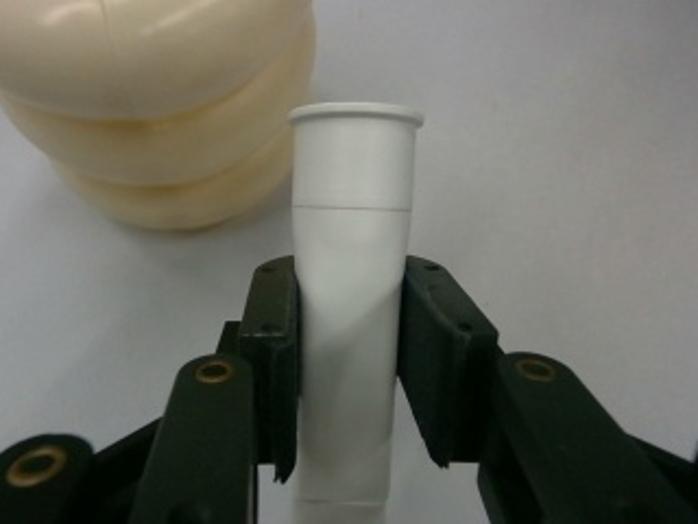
Can you estimate how far the white tube at (352, 271) is from the spot at (382, 116)? (Unit: inches)

About 1.0 in apart.

I need the actual distance from the spot at (57, 354) to the spot at (186, 103), not the on-screen one. (Unit: inches)

approx 4.4 in

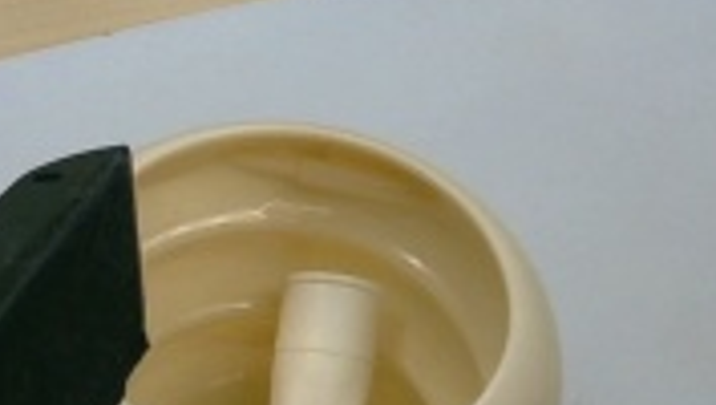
Can you estimate how far the short pale tube at (325, 366) is from the spot at (184, 232)? (Unit: inches)

About 1.7 in apart.

I need the actual distance from the spot at (175, 281) to the spot at (74, 220), not the on-screen one. (Unit: inches)

approx 4.9 in

